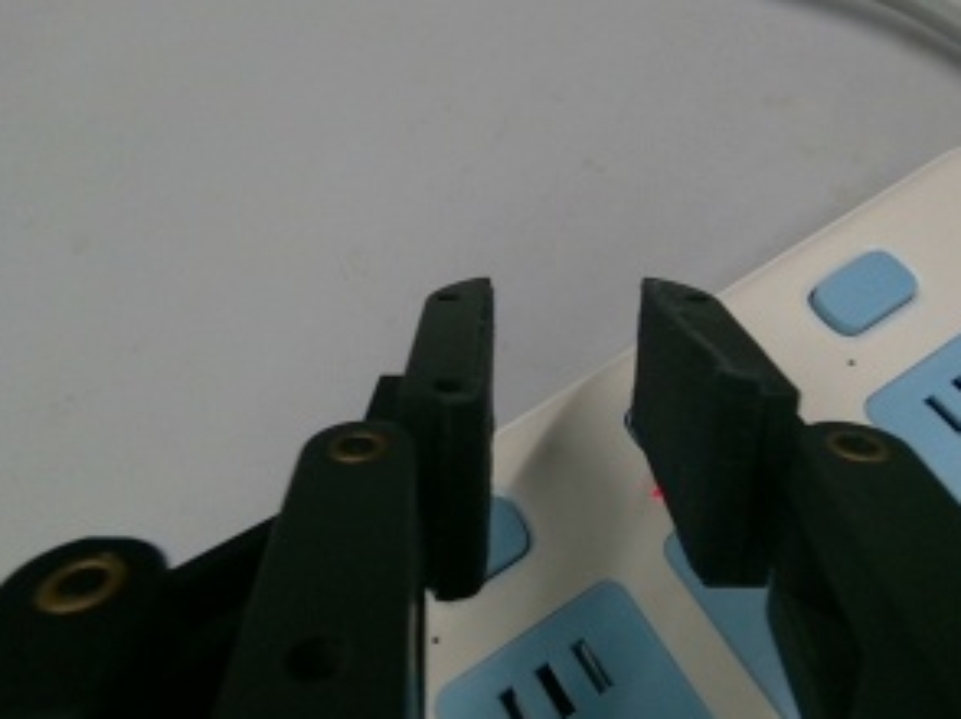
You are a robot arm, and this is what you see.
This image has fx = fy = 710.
the blue switch @ column 864, row 292 width (cm): 1
camera depth of the blue switch @ column 864, row 292 (cm): 12
